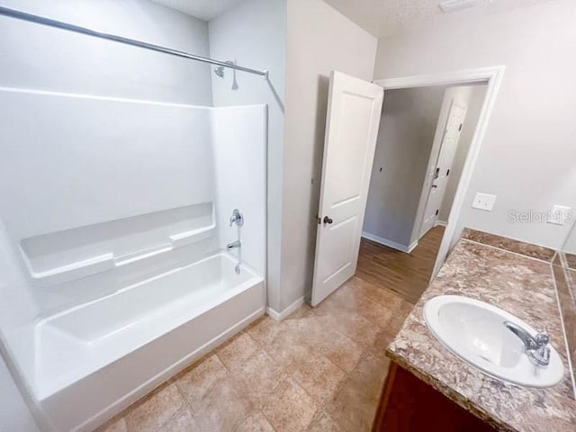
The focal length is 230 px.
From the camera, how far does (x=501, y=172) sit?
5.08 feet

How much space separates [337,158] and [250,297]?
1.28 metres

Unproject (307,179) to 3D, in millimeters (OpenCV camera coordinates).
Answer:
(147, -277, 1745)

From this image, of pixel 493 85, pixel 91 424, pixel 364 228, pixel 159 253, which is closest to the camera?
pixel 91 424

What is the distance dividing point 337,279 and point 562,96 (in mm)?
1966

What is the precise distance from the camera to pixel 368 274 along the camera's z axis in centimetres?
266

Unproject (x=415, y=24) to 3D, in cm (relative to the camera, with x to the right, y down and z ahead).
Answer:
(90, -135, 162)

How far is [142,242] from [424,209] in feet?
11.0

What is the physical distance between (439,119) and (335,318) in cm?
248

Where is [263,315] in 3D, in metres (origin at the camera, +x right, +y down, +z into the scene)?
(-0.22, 0.87, 2.01)

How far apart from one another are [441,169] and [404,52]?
2.14 m

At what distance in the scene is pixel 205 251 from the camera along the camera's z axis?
7.29 feet

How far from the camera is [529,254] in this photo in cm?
151

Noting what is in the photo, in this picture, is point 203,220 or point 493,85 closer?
point 493,85

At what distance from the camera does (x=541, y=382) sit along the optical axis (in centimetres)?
71

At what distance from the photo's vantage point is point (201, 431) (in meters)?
1.22

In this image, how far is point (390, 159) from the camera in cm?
313

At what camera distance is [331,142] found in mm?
1646

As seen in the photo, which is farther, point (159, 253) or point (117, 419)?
point (159, 253)

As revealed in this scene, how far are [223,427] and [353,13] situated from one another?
2.62 meters

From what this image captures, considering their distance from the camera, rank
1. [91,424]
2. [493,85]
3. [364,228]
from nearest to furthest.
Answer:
[91,424] < [493,85] < [364,228]

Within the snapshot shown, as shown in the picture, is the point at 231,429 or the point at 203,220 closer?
the point at 231,429

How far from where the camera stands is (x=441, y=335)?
0.85 metres
